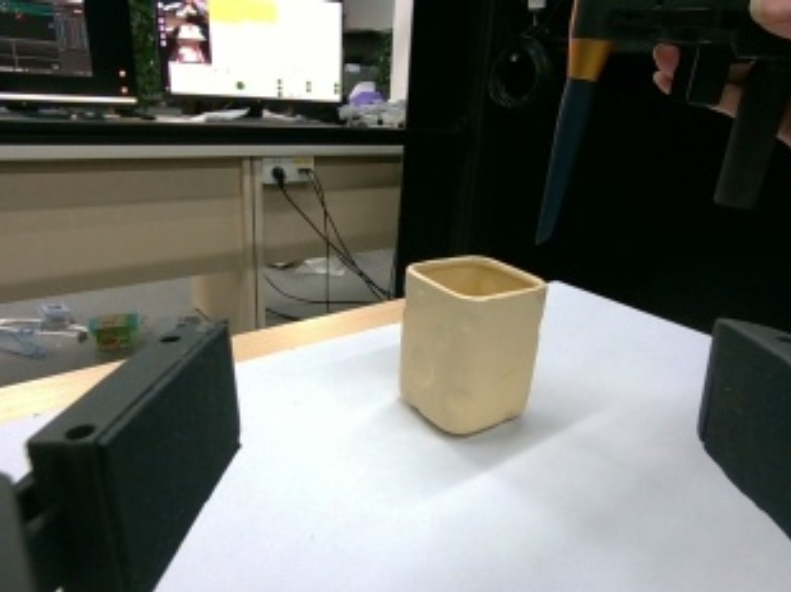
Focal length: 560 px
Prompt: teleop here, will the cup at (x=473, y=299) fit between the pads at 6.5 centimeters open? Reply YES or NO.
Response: NO

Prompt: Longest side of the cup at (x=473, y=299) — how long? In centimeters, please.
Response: Best guess, 13.9 centimeters.

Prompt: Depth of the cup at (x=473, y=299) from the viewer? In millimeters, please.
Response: I'd estimate 353 millimeters.

